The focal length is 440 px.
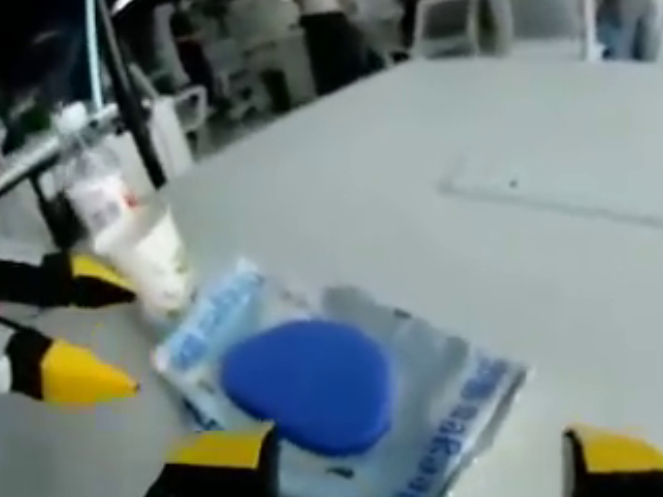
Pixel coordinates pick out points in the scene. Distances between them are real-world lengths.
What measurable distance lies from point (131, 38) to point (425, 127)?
218.95 inches

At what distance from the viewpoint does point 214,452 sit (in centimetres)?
9.1

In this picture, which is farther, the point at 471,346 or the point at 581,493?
the point at 471,346

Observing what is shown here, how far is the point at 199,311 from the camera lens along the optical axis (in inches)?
11.42

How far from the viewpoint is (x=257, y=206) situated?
1.554 feet

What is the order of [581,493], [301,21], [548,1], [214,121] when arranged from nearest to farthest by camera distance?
[581,493] < [548,1] < [301,21] < [214,121]

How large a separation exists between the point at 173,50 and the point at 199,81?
0.813 metres

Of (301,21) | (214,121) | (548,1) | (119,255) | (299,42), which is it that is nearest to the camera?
(119,255)

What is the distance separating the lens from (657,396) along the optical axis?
15.7cm

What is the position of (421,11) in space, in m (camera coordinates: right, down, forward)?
(0.483, -1.407, 2.292)

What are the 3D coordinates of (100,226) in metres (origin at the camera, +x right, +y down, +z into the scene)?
(-0.196, -0.017, 0.333)

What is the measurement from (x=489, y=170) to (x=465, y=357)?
0.243 m

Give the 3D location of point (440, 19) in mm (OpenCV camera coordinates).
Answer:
(604, -1378, 2321)

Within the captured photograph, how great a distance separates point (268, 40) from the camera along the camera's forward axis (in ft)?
14.222

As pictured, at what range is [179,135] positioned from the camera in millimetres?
1959

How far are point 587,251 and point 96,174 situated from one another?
37.7 cm

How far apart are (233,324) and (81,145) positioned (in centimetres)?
19.7

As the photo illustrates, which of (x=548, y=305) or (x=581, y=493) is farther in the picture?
(x=548, y=305)

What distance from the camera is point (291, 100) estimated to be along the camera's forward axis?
431.1 centimetres

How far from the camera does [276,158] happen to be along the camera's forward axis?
23.40 inches

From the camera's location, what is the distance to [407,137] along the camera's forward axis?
1.727 feet

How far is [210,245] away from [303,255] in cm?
12.0

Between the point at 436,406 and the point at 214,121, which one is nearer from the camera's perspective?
the point at 436,406
